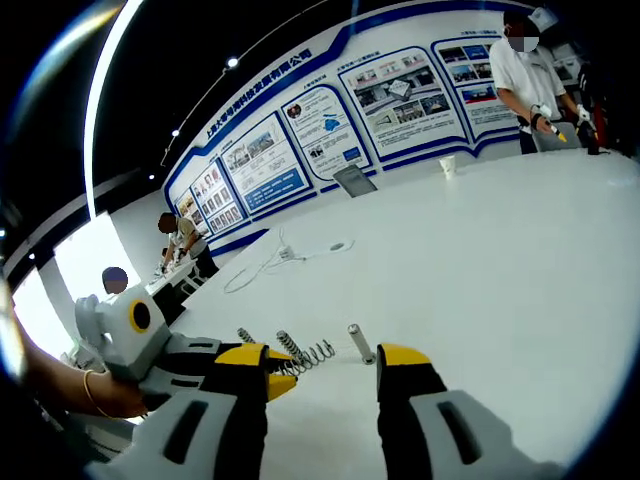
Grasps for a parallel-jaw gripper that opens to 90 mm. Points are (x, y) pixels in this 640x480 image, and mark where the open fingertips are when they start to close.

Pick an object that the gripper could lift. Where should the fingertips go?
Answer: [[347, 351], [377, 340]]

